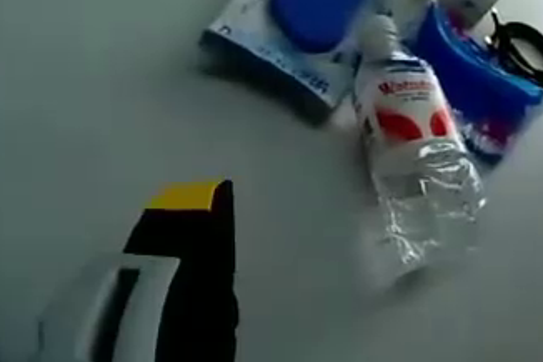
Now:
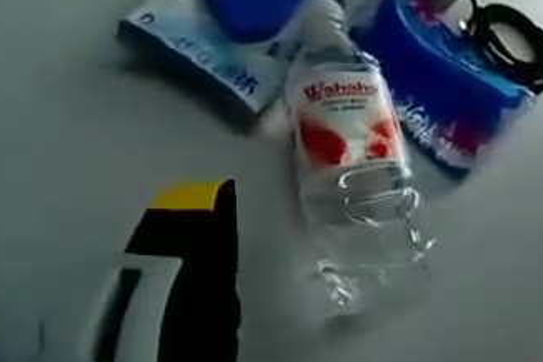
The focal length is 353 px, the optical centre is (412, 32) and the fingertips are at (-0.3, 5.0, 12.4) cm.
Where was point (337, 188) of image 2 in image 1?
[411, 160]
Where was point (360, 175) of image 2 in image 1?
[430, 151]
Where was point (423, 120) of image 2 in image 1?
[462, 118]
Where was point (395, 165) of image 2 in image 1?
[454, 143]
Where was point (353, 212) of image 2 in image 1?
[422, 184]
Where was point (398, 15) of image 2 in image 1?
[439, 31]
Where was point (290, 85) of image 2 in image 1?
[360, 85]
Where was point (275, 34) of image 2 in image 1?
[335, 46]
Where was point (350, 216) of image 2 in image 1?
[420, 187]
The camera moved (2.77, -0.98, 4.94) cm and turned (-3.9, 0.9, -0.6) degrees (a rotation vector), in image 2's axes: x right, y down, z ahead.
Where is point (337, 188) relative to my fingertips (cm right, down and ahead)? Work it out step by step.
In image 1: (411, 160)
Lens distortion: too large to triangulate
Depth by eye ≈ 13.8 cm
Right of the camera ≈ -3.2 cm
Down from the camera ≈ 6.6 cm
Offset = (right, down, depth) − fingertips = (-3.2, 6.6, 13.8) − (-0.3, 5.0, 12.4) = (-2.9, 1.6, 1.4) cm
Between the fingers? maybe
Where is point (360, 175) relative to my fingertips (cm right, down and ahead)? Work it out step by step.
In image 1: (430, 151)
Lens distortion: small
Corrected for the turn = (430, 151) rotated by (3.9, -0.9, 0.6) degrees = (423, 125)
Parallax in x = 423 − 360 = 63 px
Pixels from centre = 423 − 412 = 11 px
Depth = (focal length × move right − pixels from centre × move ahead) / parallax = (353 × 2.77 − 11 × 4.94) / 63 = (977.81 − 54.34) / 63 = 923.47 / 63 = 14.7 cm
Right of the camera ≈ -2.3 cm
Down from the camera ≈ 6.4 cm
Offset = (right, down, depth) − fingertips = (-2.3, 6.4, 14.7) − (-0.3, 5.0, 12.4) = (-2.0, 1.4, 2.3) cm
Between the fingers? no
